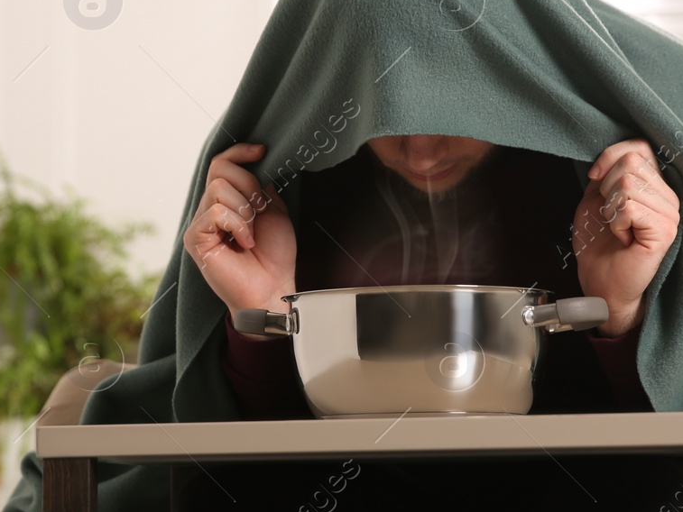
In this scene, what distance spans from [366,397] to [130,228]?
2320 mm

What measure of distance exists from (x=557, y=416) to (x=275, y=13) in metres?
0.40

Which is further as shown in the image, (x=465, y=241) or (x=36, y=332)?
(x=36, y=332)

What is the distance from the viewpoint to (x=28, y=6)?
3.12 meters

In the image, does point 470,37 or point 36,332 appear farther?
point 36,332

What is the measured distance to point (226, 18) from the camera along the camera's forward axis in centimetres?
304

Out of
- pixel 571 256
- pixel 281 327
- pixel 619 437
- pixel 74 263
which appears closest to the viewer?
pixel 619 437

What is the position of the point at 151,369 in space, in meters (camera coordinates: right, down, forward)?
(-0.15, 0.09, 0.97)

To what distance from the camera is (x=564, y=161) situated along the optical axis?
3.35ft

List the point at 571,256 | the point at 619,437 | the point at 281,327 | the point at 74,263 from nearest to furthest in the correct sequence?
the point at 619,437 → the point at 281,327 → the point at 571,256 → the point at 74,263

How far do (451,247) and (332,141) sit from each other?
206 millimetres

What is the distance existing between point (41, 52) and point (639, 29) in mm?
2338

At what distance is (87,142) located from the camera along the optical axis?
121 inches

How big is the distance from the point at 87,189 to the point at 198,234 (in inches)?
89.1

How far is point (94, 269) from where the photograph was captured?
2.93m

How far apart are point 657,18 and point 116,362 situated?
2086 millimetres

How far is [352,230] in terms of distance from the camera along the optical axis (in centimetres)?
103

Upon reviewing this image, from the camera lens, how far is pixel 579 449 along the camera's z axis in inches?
25.3

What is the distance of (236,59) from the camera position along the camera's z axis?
3.03m

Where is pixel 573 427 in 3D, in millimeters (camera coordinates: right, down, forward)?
(118, 87, 637)

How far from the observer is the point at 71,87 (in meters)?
3.08

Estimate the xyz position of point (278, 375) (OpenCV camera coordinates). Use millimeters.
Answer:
(-49, 91, 941)
